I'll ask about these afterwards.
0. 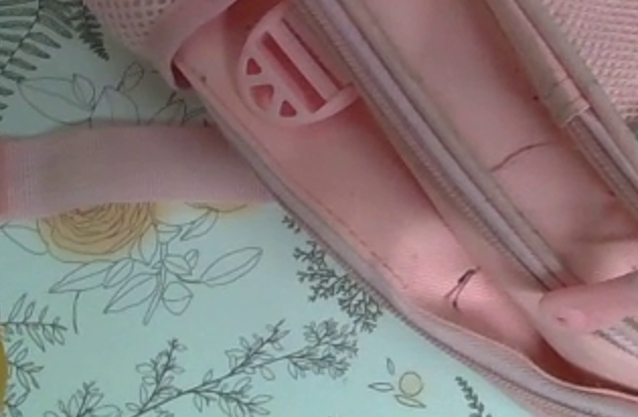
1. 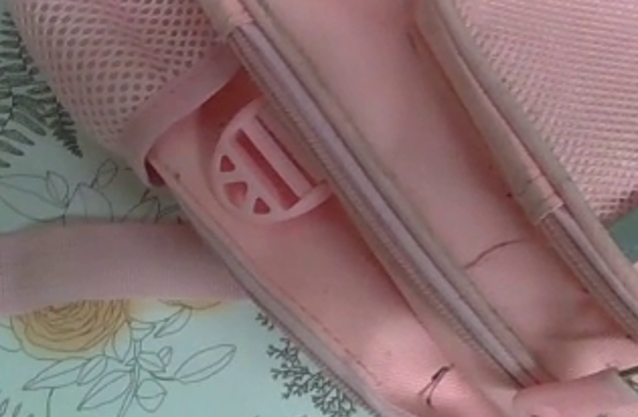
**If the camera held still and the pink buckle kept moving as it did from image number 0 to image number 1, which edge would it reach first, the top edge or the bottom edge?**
The bottom edge

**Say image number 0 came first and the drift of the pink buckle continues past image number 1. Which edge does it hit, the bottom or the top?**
The bottom

